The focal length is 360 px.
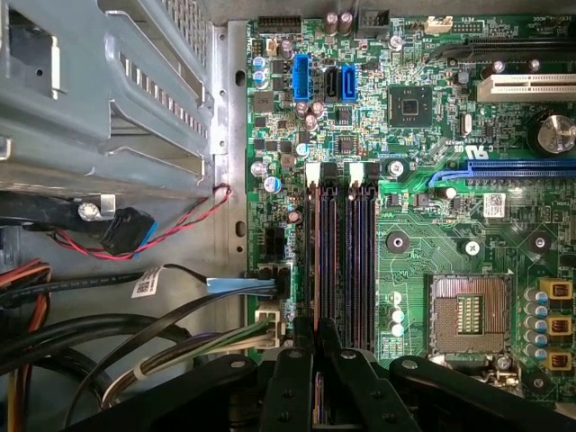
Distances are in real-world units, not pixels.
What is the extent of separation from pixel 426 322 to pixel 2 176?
0.615 ft

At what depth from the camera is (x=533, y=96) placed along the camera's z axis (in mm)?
177

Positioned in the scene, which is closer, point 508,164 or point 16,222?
point 16,222

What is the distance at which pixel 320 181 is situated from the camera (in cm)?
17.7

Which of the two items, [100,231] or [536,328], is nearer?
[100,231]

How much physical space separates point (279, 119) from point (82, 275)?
0.469 ft

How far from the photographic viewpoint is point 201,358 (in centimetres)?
19.5

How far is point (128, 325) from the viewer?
0.548 feet

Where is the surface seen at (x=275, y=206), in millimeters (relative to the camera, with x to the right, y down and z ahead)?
(-7, -7, 189)

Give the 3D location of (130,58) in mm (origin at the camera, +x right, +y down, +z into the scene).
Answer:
(-44, -45, 99)

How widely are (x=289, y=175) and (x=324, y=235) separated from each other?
1.44 inches

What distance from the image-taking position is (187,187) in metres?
0.157

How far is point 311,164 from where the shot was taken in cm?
17.1

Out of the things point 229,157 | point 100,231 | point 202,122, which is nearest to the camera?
point 100,231

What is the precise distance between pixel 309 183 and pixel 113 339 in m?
0.143

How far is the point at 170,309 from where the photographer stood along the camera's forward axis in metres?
0.201

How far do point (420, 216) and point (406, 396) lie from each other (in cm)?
10.7

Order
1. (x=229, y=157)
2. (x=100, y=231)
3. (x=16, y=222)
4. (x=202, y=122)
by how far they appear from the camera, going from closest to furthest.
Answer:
(x=16, y=222) < (x=100, y=231) < (x=202, y=122) < (x=229, y=157)

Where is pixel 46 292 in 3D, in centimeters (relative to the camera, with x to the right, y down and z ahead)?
(-13.0, 3.9, 18.8)

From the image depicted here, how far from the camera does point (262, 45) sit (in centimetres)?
18.7

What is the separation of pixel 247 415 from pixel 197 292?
0.110m

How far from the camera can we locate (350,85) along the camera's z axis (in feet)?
0.600

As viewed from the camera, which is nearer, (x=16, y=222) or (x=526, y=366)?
(x=16, y=222)
